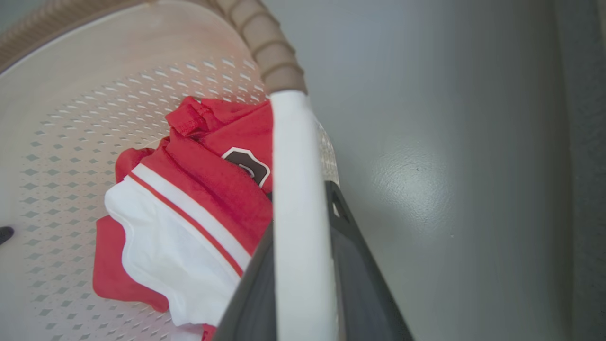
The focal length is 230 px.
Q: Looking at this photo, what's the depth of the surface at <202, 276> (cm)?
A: 14.4 cm
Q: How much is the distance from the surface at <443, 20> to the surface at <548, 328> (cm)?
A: 23.8 cm
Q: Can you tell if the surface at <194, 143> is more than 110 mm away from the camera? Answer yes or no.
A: Yes
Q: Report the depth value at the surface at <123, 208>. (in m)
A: 0.172 m
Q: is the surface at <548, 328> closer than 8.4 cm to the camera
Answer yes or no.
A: No
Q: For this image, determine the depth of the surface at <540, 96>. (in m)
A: 0.152 m
